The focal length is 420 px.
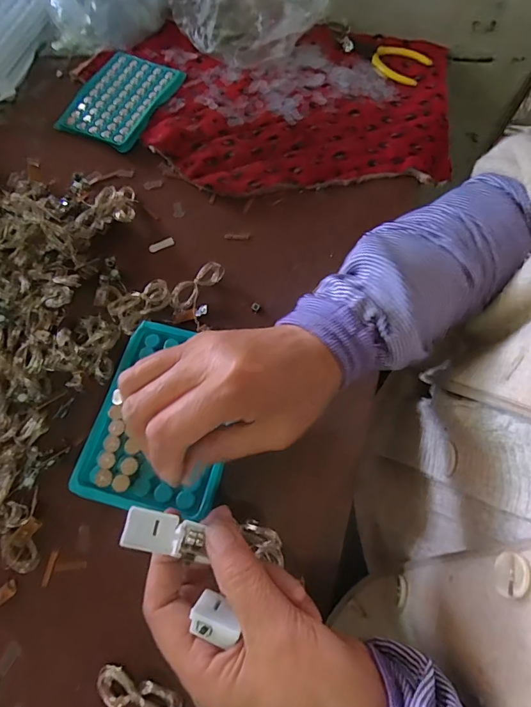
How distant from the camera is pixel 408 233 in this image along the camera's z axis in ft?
0.950

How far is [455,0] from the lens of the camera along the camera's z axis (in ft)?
1.531

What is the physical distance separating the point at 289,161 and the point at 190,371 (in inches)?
11.54

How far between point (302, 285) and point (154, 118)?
0.253 meters

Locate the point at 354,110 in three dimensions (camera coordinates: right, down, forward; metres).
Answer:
(0.098, -0.267, 0.458)

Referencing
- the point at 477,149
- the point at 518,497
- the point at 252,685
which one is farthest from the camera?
the point at 477,149

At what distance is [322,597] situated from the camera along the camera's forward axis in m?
0.278

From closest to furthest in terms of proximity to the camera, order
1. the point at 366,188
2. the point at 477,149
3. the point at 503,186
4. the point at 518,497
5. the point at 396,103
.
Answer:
the point at 518,497, the point at 503,186, the point at 366,188, the point at 396,103, the point at 477,149

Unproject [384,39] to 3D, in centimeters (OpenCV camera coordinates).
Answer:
(14.3, -38.0, 50.4)

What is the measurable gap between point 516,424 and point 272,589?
0.164 metres

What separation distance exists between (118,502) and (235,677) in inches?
5.10

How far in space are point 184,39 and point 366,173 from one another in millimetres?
283

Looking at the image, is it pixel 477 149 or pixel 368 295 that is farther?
pixel 477 149

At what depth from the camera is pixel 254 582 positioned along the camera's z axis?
20.7 centimetres

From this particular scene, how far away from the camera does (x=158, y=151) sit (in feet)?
1.393

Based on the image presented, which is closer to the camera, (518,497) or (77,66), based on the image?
(518,497)

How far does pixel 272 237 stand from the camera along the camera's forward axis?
40.2 centimetres

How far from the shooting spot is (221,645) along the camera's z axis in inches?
8.14

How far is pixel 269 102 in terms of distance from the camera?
1.511ft

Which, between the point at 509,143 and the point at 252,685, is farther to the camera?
the point at 509,143

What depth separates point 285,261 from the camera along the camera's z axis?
39.6 centimetres

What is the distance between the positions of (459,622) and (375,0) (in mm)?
618

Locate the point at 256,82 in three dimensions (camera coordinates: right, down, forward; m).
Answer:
(-0.010, -0.308, 0.474)
